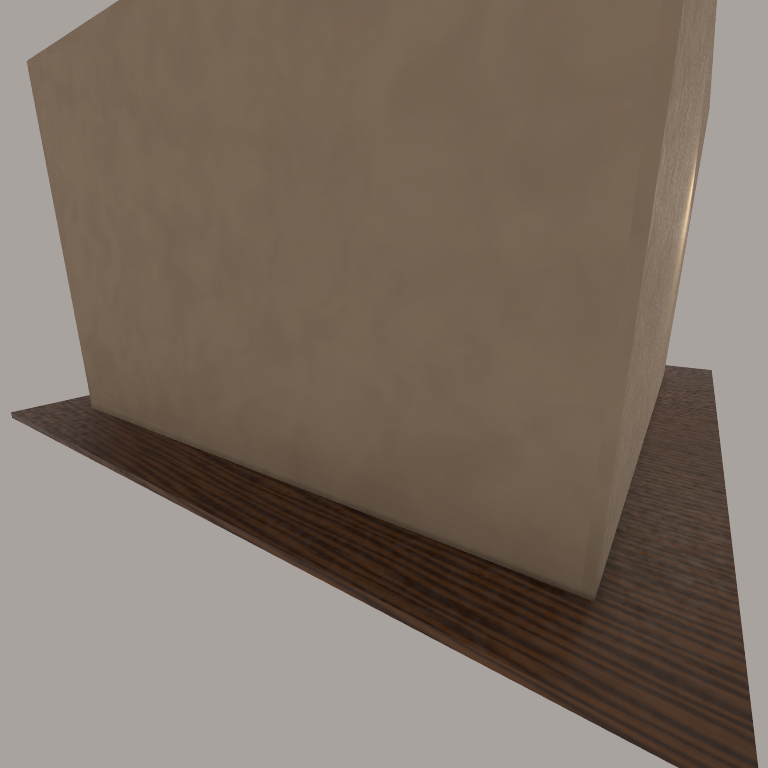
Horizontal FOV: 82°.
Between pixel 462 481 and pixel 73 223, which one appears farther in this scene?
pixel 73 223

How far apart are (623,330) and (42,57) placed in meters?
4.12

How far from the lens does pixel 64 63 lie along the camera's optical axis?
114.96 inches

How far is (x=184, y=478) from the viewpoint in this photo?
8.611ft

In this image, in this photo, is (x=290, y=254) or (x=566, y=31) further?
(x=290, y=254)

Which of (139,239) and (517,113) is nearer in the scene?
(517,113)

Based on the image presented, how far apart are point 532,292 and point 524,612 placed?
1159mm

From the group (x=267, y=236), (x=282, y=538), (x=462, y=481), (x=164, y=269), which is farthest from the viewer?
(x=164, y=269)

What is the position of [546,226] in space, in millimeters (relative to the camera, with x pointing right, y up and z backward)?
(541, 525, -1470)

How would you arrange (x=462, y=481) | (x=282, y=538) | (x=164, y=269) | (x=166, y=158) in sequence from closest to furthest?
1. (x=462, y=481)
2. (x=282, y=538)
3. (x=166, y=158)
4. (x=164, y=269)

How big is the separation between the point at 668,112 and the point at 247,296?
1.95m

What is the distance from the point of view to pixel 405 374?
1.92 meters

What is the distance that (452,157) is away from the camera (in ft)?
5.24

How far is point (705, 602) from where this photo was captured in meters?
1.66

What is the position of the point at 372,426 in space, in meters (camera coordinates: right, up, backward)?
(-0.055, -0.202, -2.098)

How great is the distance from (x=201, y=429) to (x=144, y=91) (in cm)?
202.6

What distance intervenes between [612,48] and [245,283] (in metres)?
1.84

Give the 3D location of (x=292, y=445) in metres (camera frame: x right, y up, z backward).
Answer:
(-0.511, -0.343, -2.463)

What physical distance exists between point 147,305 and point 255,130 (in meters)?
1.50

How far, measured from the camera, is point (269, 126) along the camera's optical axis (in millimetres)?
2048

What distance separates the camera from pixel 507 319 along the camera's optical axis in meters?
1.61

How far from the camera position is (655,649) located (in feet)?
4.79

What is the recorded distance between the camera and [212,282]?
2546 millimetres
